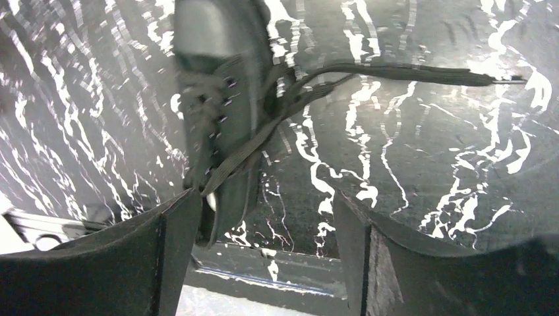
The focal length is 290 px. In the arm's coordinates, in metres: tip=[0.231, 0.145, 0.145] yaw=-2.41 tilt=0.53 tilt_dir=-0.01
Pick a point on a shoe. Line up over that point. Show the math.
Shoe: at (222, 45)
Going straight down, the gripper lands at: (327, 111)
Gap right in the image ≈ -0.075 m
Gap up in the image ≈ 0.058 m
Image right, in the arm's axes = (cos(yaw), sin(yaw)) = (cos(-2.41), sin(-2.41)) = (-0.744, -0.668)
Image up, in the arm's axes = (-sin(yaw), cos(yaw)) = (0.668, -0.744)
Move = gap right × image right + gap up × image up = -0.075 × (-0.744, -0.668) + 0.058 × (0.668, -0.744) = (0.095, 0.007) m
New position = tip + move = (0.231, 0.145) + (0.095, 0.007) = (0.326, 0.152) m
Length of the move = √(0.095² + 0.007²) = 0.095 m
Lined up before moving (within 0.02 m)? 0.095 ≥ 0.02, so no
